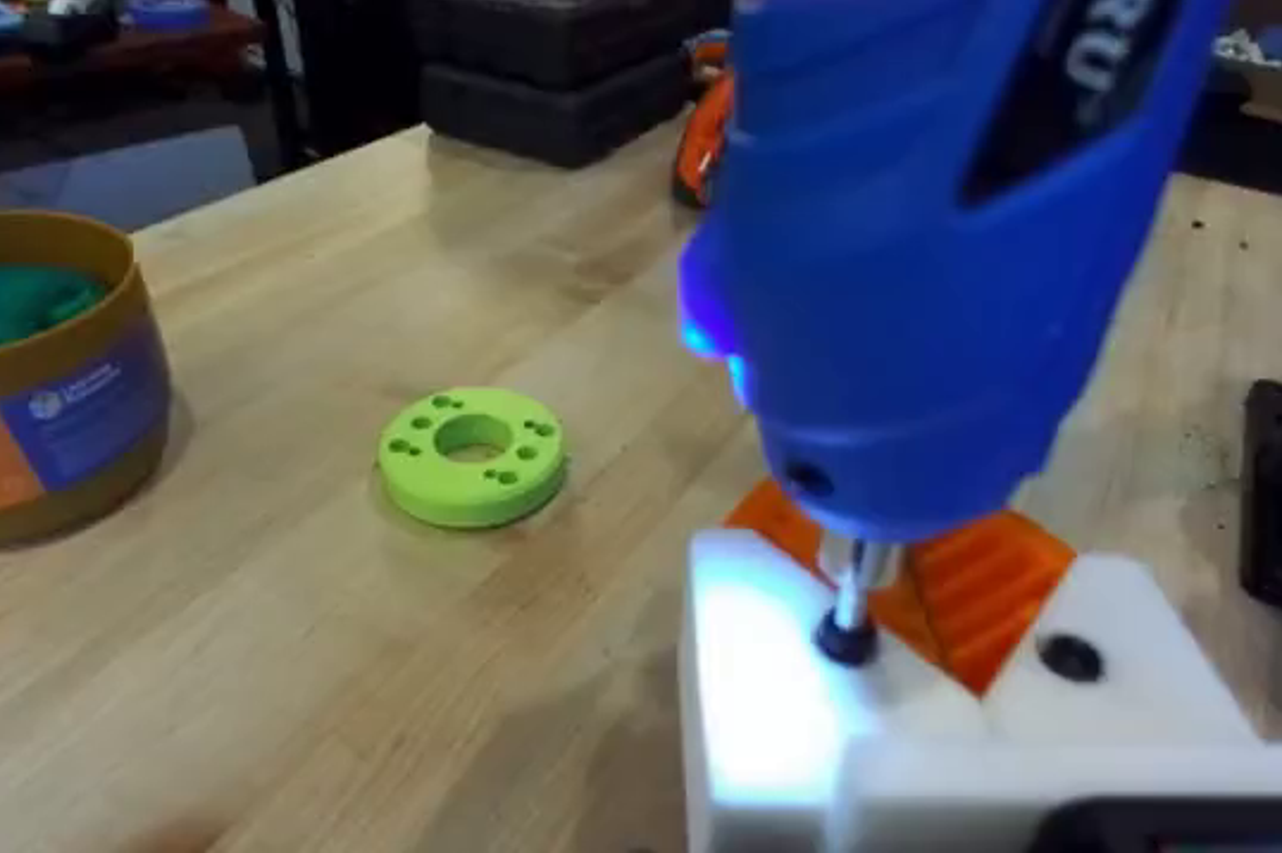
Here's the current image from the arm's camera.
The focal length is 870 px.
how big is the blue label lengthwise ~68 millimeters
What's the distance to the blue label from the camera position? ~353 millimeters
